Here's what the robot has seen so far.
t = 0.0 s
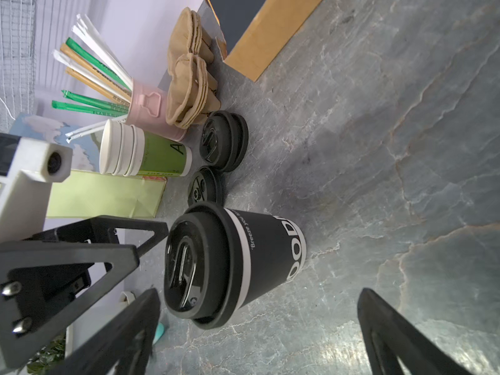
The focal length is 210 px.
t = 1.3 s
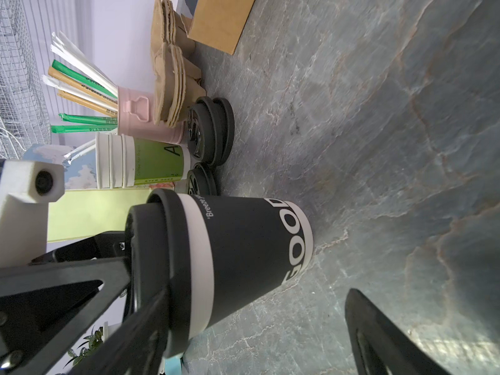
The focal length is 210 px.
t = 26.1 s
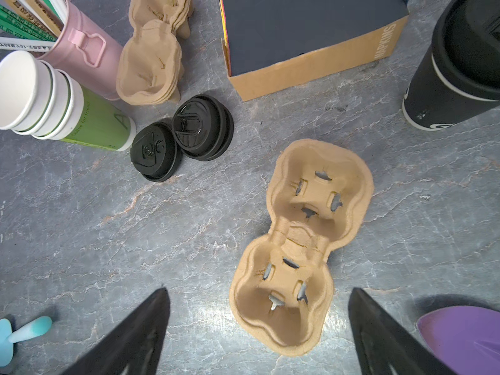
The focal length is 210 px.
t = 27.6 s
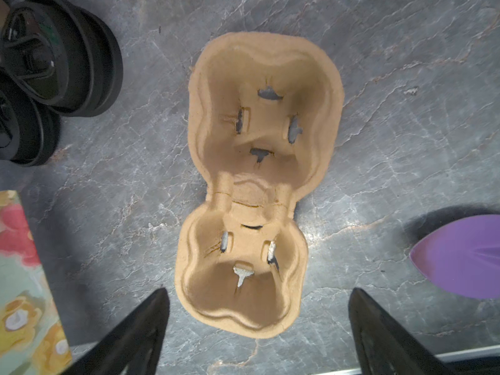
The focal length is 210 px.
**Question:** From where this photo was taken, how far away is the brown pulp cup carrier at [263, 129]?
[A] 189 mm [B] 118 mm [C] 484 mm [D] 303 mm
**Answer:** A

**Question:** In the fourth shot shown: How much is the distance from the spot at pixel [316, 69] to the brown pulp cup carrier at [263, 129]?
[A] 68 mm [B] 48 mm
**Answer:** A

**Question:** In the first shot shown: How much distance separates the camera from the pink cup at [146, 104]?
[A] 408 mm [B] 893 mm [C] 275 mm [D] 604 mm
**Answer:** A

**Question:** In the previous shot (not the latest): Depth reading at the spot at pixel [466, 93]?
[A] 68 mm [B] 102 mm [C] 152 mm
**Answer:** C

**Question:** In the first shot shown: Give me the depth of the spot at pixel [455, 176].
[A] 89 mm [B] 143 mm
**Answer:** B

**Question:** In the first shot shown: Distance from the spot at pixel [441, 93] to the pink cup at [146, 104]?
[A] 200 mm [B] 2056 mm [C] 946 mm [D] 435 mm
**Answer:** D

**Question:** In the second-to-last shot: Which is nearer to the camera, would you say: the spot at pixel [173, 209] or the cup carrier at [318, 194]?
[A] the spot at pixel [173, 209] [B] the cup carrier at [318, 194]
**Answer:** B

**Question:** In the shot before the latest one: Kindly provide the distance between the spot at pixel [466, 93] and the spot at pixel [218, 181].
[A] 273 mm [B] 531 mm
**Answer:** A

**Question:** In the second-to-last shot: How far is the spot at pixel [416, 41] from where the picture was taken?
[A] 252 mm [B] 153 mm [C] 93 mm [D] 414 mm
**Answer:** A

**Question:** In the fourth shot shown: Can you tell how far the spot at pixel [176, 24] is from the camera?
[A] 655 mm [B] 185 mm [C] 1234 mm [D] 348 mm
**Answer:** B

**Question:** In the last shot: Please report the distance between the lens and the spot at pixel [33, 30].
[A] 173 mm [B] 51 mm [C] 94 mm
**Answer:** A

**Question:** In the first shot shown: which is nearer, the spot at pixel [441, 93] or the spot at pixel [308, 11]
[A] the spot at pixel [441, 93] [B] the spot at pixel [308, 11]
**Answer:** A

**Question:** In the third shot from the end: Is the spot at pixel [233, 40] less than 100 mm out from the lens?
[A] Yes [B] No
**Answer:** B

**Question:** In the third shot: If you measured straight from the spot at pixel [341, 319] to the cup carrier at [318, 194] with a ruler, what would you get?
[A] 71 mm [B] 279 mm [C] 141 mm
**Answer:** C

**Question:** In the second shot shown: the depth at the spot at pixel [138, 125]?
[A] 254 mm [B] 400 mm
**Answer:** B

